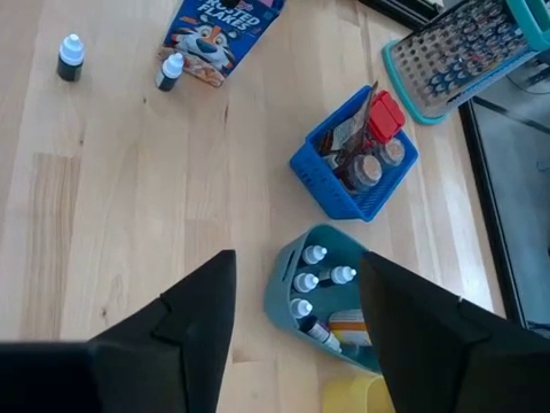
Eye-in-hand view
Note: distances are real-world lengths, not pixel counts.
Euclidean distance the point at (115, 116) to the point at (474, 64)	48 cm
measured depth of the point at (75, 332)	28 cm
depth reading for the point at (115, 116)	34 cm
farther from camera (the point at (521, 99) vs the point at (21, 28))	The point at (521, 99)
the point at (425, 333) distance from lens	7 cm
